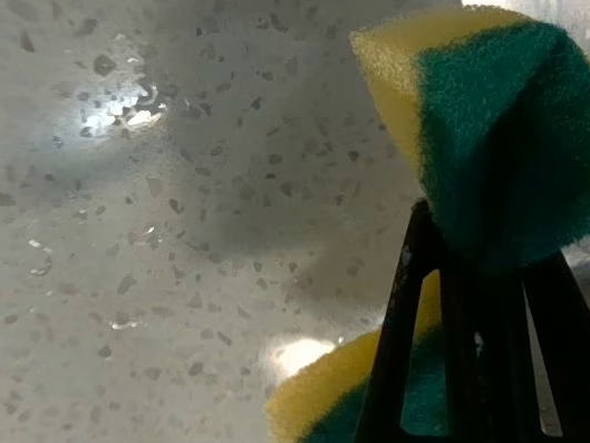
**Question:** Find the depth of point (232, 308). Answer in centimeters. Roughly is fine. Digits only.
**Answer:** 19

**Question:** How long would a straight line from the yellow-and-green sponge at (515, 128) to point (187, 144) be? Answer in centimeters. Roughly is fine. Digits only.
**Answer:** 9

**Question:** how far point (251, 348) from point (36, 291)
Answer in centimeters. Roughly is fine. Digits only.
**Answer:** 5

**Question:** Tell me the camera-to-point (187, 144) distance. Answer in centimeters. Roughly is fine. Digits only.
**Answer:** 17

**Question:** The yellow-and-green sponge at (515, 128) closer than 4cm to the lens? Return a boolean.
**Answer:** false

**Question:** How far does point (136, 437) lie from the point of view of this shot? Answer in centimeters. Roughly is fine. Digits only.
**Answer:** 20

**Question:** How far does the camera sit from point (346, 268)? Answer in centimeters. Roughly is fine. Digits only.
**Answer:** 19

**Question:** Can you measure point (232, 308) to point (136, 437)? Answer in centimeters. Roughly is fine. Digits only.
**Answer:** 5

